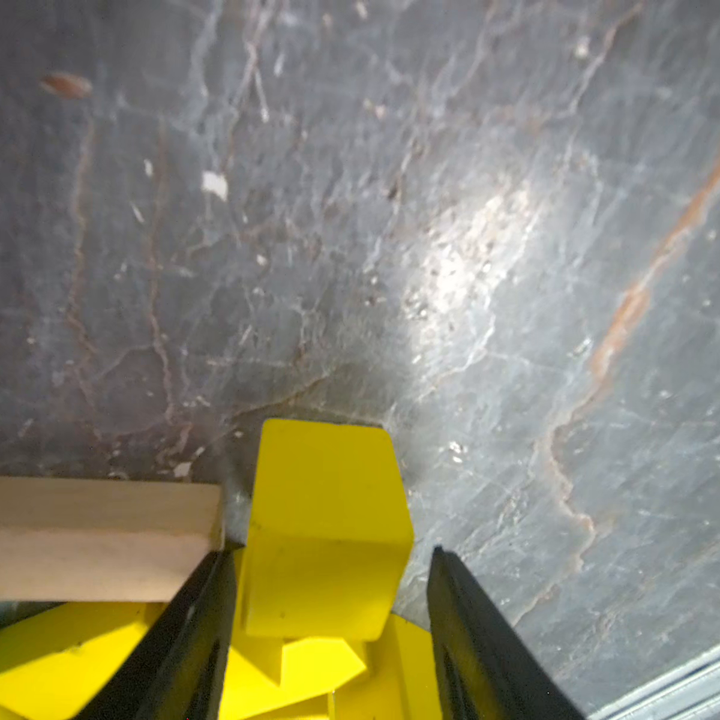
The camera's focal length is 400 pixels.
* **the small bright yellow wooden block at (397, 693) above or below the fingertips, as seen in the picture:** below
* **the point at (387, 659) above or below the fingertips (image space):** below
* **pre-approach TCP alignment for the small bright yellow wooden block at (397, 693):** 0.8 inches to the right, 1.9 inches down
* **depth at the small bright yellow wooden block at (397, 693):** 4.6 inches
